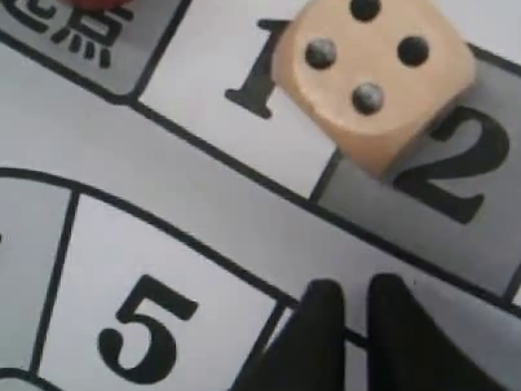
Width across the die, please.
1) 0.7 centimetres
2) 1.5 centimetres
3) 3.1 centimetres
3) 3.1 centimetres

